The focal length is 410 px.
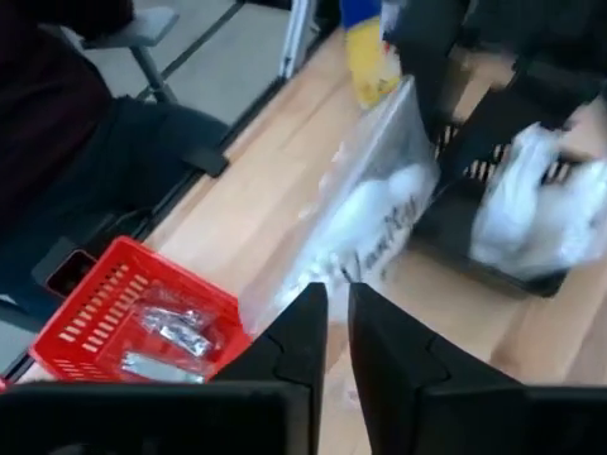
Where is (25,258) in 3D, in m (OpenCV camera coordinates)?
(-0.471, 0.053, 0.685)

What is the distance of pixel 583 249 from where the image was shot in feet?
0.774

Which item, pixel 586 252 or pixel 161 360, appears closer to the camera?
pixel 586 252

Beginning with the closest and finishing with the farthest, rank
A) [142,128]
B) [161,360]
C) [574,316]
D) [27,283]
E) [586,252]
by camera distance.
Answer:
1. [586,252]
2. [574,316]
3. [161,360]
4. [27,283]
5. [142,128]

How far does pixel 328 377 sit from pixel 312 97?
1.013 feet

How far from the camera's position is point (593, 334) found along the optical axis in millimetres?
279

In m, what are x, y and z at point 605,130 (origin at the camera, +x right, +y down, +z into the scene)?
(0.264, -0.085, 0.359)

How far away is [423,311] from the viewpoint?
1.031 feet

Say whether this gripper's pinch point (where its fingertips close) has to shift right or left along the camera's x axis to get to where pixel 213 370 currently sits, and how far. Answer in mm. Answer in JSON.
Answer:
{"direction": "left", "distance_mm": 81}

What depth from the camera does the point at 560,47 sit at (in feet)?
0.477

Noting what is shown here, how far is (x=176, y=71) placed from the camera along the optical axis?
2.005 meters

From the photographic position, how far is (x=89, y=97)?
29.10 inches

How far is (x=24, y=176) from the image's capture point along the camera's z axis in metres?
0.667

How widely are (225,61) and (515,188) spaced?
1908 millimetres

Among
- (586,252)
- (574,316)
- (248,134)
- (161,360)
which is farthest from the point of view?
(248,134)

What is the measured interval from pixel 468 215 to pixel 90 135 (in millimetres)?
675

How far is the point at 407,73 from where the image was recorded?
0.167 m

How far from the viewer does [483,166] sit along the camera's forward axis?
34.5cm

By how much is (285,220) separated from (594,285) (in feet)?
0.823

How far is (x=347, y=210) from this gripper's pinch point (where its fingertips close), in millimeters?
46

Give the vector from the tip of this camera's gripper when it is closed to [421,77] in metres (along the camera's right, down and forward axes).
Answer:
(0.038, -0.079, 0.056)

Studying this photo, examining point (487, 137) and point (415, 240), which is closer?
point (487, 137)

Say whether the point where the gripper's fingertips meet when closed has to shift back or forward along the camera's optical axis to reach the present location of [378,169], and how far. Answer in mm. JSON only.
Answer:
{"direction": "forward", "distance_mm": 47}

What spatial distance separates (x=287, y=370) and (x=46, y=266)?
372 mm

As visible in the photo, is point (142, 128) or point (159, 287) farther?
point (142, 128)

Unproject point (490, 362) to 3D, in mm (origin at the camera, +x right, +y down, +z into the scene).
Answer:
(130, 94, 285)

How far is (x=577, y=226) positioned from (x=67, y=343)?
0.381 meters
